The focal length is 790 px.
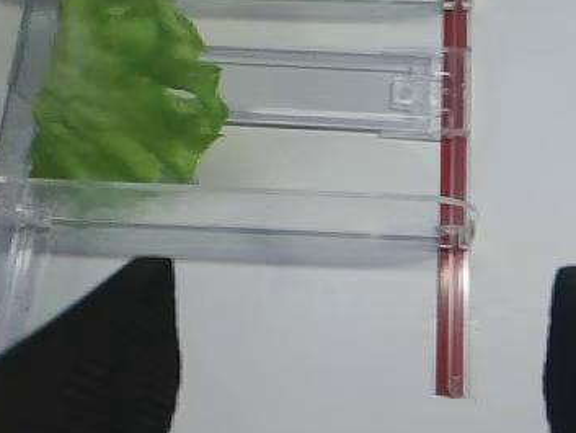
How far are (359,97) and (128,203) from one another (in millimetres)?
102

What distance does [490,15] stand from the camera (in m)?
0.331

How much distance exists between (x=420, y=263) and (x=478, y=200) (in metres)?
0.035

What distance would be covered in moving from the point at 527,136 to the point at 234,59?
0.128 meters

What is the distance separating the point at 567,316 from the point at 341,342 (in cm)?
19.6

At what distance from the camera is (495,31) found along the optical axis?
32.9 centimetres

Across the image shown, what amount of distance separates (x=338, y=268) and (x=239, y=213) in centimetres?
4.6

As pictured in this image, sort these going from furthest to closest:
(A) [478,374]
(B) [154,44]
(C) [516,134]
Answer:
(C) [516,134], (A) [478,374], (B) [154,44]

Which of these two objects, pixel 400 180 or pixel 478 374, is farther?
pixel 400 180

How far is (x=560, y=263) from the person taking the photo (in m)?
0.299

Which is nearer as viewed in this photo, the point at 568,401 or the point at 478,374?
the point at 568,401

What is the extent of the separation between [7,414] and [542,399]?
24.4cm

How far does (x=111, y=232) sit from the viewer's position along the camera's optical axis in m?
0.325

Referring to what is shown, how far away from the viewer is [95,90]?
285mm

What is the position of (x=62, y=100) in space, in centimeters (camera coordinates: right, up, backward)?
(-7.9, 4.2, -29.2)

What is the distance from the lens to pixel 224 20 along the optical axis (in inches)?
13.62

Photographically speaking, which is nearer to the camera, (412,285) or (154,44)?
(154,44)

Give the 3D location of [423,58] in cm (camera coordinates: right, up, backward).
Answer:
(5.7, 6.7, -32.9)

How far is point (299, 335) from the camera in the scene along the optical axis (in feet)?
1.001

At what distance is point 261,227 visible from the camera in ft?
1.045

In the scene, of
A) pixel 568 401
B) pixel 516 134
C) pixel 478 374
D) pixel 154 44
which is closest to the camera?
pixel 568 401

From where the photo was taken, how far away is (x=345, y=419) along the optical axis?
29.5 cm

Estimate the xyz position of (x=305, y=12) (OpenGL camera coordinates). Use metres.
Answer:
(0.007, 0.089, -0.342)
